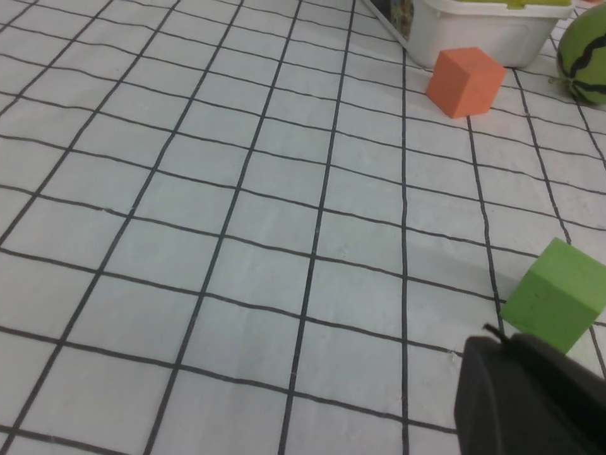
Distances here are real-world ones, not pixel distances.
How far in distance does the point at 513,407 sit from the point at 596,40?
1.362ft

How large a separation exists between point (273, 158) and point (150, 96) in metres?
0.10

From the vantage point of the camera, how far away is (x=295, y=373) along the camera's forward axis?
0.24m

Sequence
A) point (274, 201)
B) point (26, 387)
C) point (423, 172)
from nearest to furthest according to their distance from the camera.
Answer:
point (26, 387)
point (274, 201)
point (423, 172)

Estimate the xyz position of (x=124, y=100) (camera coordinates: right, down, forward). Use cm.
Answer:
(-11.5, -8.1, 36.4)

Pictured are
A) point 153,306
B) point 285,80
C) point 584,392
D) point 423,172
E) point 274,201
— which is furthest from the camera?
point 285,80

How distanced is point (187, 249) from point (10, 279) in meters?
0.08

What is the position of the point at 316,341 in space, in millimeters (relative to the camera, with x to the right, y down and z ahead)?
(6, 51, 254)

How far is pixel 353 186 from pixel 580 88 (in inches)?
9.31

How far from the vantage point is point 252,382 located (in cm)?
23.3

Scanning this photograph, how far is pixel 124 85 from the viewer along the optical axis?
1.233ft

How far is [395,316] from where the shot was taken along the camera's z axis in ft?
0.90

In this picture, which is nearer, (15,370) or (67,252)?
(15,370)

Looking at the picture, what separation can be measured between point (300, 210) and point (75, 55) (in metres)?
0.21

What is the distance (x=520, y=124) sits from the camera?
0.43 meters

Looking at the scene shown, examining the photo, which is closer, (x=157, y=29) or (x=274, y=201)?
(x=274, y=201)

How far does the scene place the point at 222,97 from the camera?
387mm

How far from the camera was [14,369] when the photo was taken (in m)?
0.22

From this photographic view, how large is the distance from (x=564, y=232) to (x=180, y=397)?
0.808ft

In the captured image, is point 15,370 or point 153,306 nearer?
point 15,370

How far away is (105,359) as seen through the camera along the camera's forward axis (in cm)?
22.7

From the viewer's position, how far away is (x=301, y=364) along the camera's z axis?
0.797ft

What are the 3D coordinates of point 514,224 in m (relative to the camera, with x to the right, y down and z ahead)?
(0.124, -0.002, 0.342)
